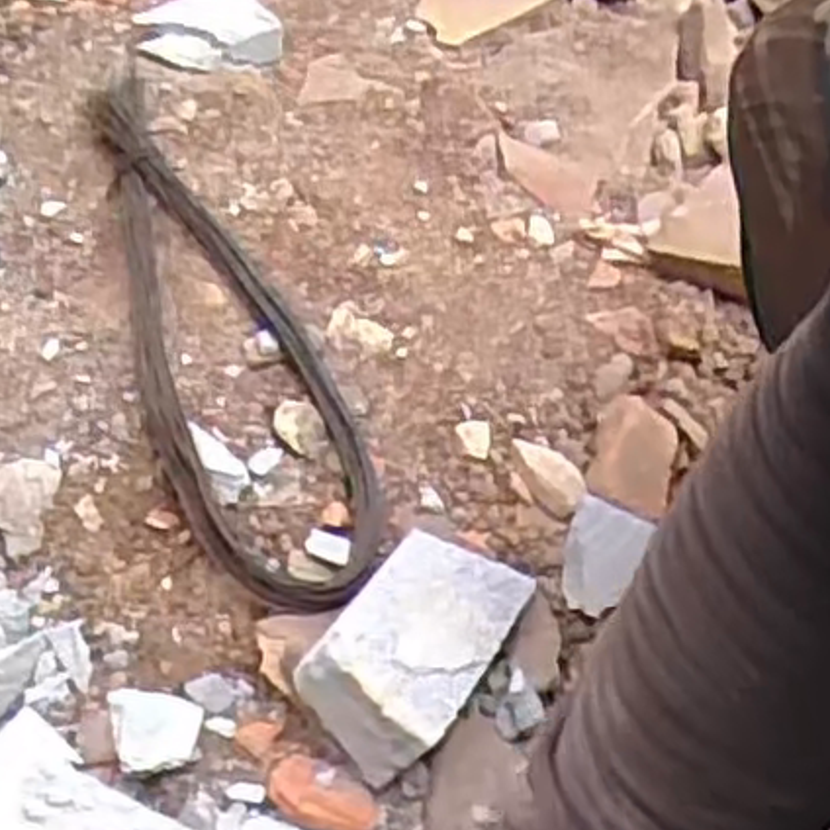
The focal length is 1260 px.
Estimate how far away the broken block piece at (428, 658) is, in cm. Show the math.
Edges: (531, 577), (364, 779)
True size ~ 14.2 cm
Size in the image = sqrt((531 - 364)**2 + (779 - 577)**2) = 262 px
Depth = focal length * true size / size in the image = 1260 * 14.2 / 262 = 68.3 cm
